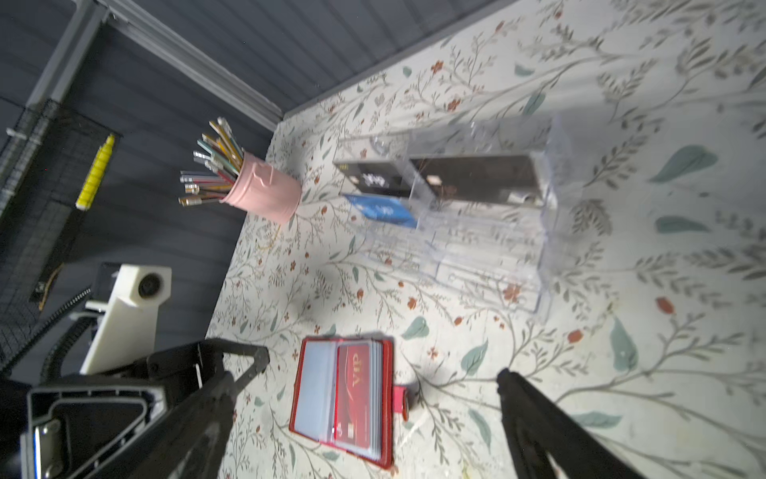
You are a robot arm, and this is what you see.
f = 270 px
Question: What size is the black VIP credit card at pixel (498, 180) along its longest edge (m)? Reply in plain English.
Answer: I make the black VIP credit card at pixel (498, 180) about 0.078 m.

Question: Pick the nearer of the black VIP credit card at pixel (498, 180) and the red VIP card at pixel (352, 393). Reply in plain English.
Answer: The black VIP credit card sits closer.

